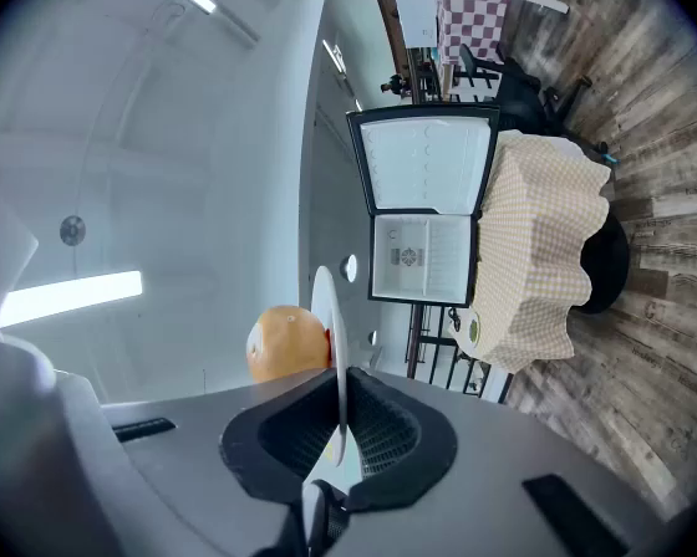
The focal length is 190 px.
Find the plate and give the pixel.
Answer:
(339, 338)

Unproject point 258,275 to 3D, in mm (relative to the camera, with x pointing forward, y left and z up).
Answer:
(2096, 1070, 39)

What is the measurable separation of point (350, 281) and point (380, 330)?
1425 millimetres

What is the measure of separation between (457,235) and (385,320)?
375.0 centimetres

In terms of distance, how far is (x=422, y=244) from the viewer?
1000 mm

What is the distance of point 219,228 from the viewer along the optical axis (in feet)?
7.179

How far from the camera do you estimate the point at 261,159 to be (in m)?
1.890

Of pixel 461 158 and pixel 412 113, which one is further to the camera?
pixel 461 158

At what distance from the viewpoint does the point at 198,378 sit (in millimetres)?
2048

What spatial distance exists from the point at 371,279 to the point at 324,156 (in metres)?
3.647

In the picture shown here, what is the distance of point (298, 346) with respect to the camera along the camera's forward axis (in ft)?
0.384

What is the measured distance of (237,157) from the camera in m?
1.986

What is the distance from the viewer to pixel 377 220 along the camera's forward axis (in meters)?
0.867

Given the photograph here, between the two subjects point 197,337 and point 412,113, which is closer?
point 412,113

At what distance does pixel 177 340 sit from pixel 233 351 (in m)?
0.799

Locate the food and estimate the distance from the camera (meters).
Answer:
(285, 341), 0.117 meters

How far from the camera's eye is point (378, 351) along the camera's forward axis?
4.598 m

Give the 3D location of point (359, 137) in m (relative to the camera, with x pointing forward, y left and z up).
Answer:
(0.542, -0.038, 0.470)
